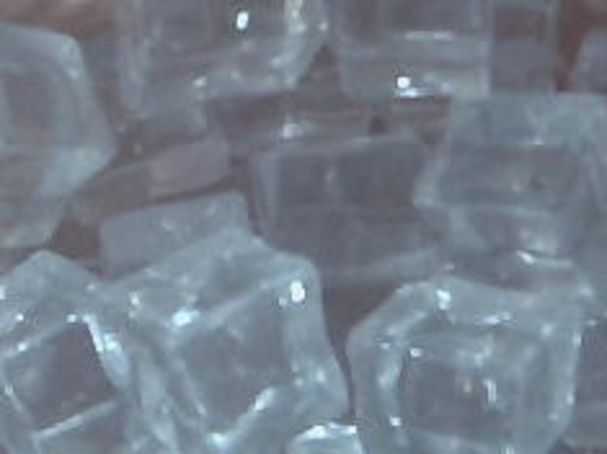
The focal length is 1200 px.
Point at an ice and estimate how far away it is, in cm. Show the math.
Location: (463, 365)
Endpoints: (349, 368), (572, 398)
Apparent size = sqrt((572 - 349)**2 + (398 - 368)**2) = 225 px
Physical size ~ 3.0 cm
Depth = focal length * physical size / apparent size = 1200 * 3.0 / 225 = 16.0 cm
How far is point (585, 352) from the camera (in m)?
0.159
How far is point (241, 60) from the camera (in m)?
0.155
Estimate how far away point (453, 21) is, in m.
0.148
